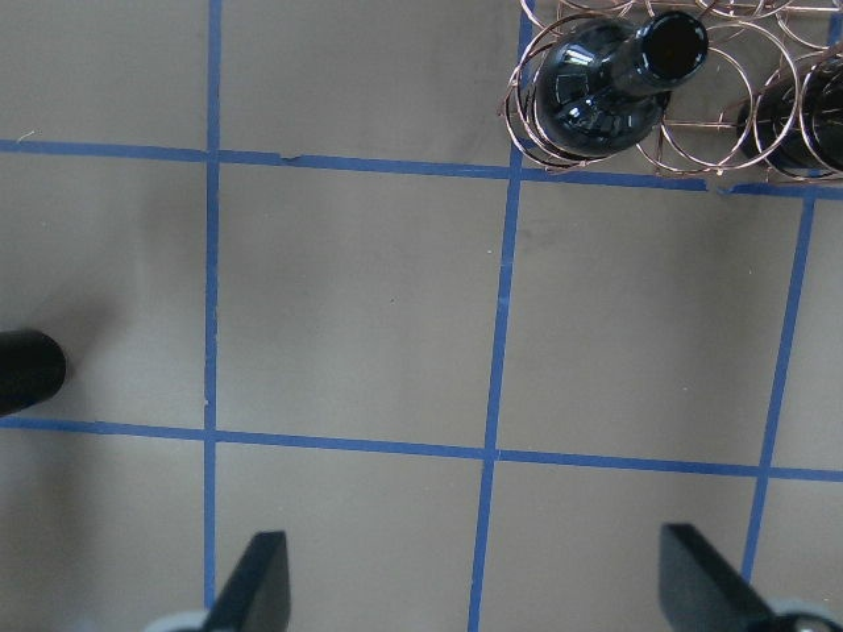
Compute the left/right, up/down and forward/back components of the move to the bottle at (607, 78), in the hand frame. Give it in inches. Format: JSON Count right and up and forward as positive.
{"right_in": 2.9, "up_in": 6.2, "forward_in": 5.4}
